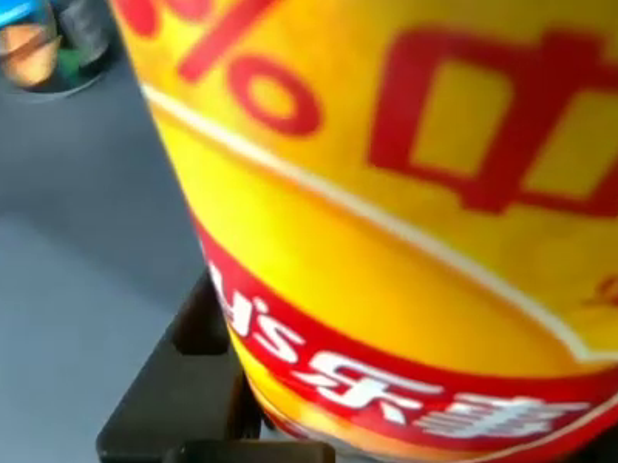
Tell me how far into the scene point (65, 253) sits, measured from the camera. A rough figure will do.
Close to 10 in.
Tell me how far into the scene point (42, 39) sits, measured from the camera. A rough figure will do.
Close to 11 in.
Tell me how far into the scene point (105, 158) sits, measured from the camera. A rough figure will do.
Close to 11 in.
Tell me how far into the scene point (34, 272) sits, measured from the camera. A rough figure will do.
Close to 10 in.
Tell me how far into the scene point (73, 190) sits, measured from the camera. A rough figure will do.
Close to 11 in.
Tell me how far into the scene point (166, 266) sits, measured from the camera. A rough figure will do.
Close to 10 in.
